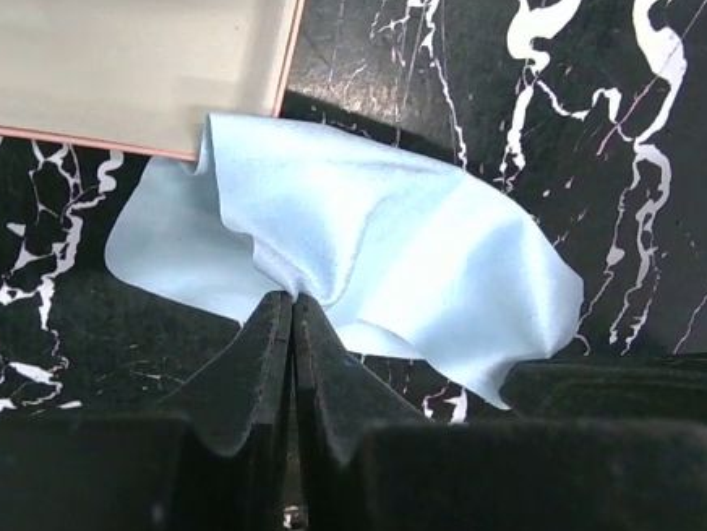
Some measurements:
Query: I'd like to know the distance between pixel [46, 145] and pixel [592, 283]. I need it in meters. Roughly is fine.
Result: 0.19 meters.
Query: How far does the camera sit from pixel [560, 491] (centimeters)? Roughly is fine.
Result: 3 centimeters.
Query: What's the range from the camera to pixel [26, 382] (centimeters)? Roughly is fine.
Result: 18 centimeters.
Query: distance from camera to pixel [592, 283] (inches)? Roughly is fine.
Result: 9 inches.
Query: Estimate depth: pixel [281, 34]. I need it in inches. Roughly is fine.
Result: 6 inches.
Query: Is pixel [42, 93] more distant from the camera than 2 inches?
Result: Yes.
